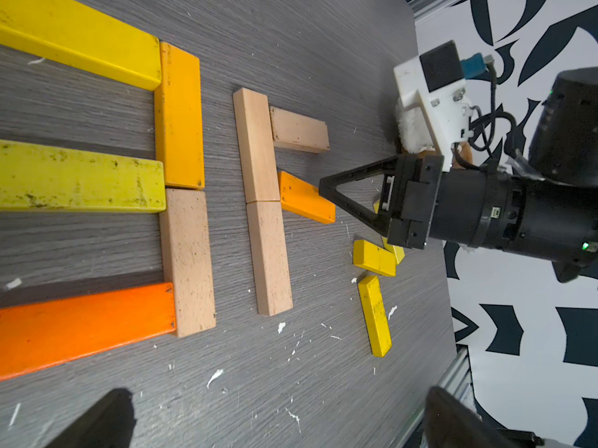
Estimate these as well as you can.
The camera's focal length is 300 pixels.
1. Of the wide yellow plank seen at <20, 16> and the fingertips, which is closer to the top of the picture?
The wide yellow plank seen at <20, 16> is nearer the top of the picture than the fingertips.
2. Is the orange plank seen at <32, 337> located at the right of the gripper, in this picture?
No
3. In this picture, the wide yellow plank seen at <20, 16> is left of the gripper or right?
The wide yellow plank seen at <20, 16>? left.
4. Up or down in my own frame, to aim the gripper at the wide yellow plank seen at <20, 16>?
Shift up.
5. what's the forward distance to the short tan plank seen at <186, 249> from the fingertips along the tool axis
Approx. 112mm.
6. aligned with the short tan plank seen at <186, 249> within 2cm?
No
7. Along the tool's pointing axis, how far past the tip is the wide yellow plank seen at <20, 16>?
Close to 115mm.
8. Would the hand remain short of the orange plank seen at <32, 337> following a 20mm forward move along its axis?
Yes
